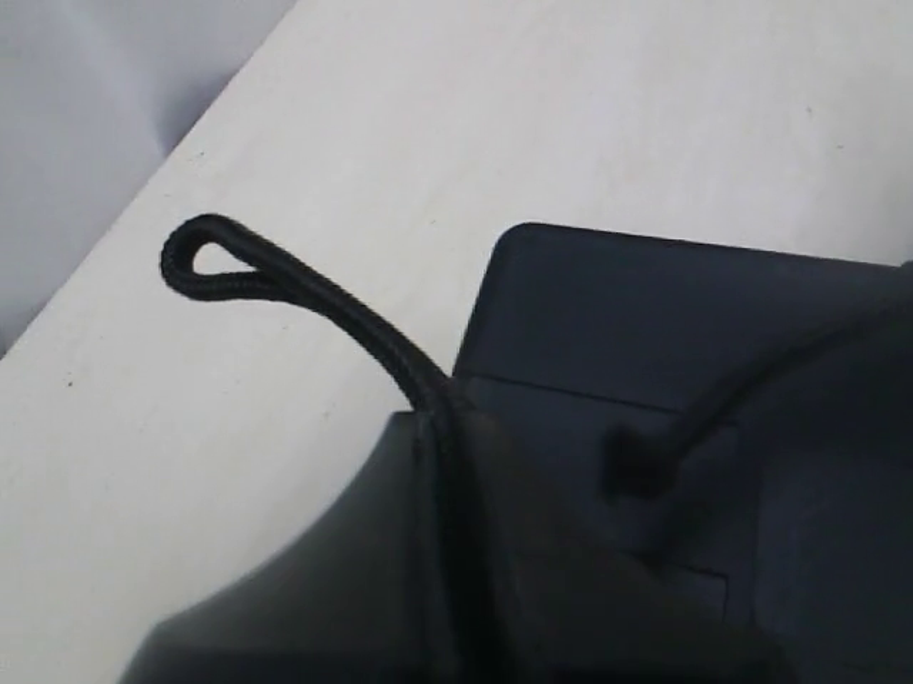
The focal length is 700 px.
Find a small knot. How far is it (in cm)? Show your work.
Position in the image: (642, 470)
Endpoints: (606, 461), (676, 466)
Size in the image = √((676 - 606)² + (466 - 461)²) = 70 px
Real size ≈ 1.7 cm
Distance from the camera = focal length × real size / size in the image = 700 × 1.7 / 70 = 17.0 cm
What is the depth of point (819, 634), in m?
0.15
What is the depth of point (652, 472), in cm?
17.7
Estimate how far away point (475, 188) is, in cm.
33.9
